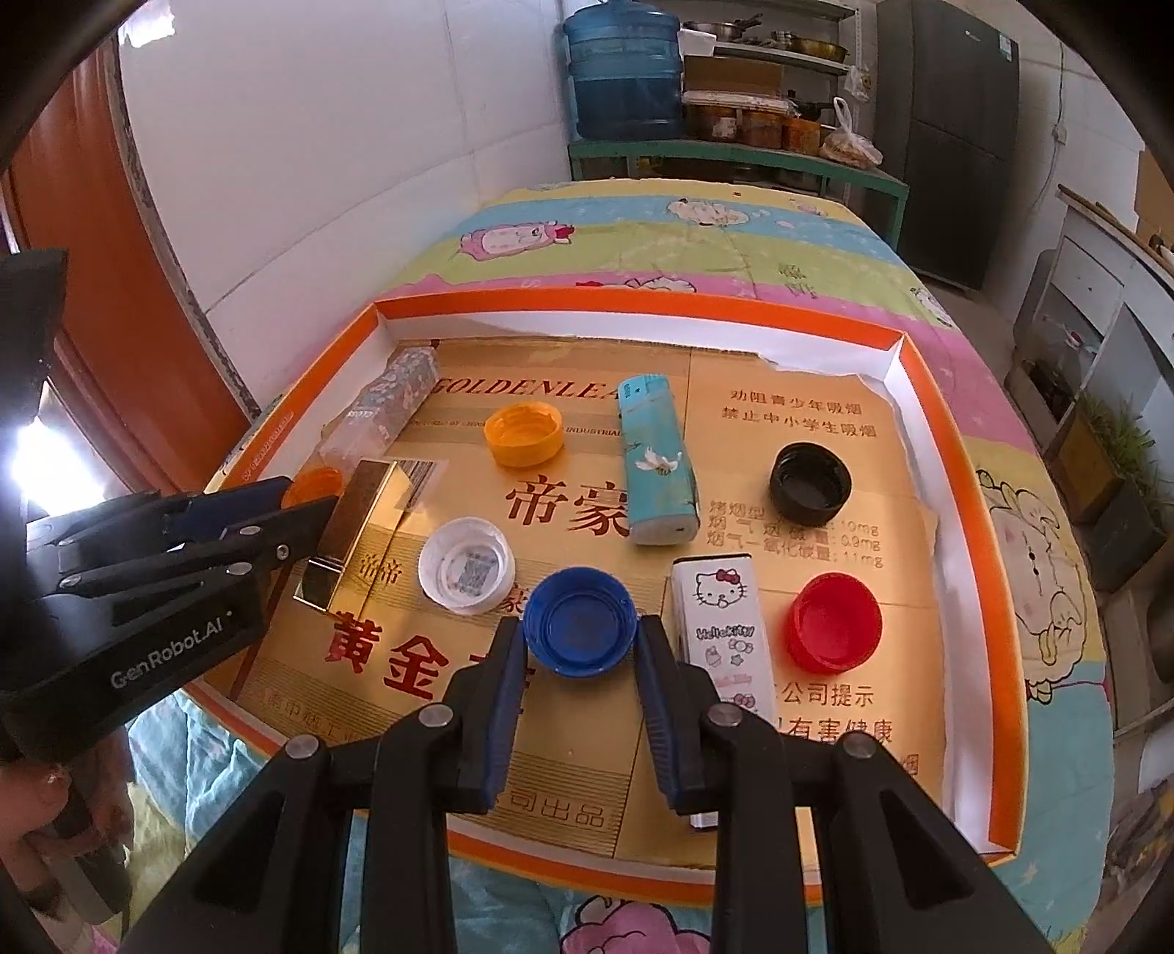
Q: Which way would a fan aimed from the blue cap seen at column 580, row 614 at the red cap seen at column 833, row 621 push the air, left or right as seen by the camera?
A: right
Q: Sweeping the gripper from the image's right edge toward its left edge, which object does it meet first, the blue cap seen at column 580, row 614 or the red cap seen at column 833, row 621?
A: the red cap
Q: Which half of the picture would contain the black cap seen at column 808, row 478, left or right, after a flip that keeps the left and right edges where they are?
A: right
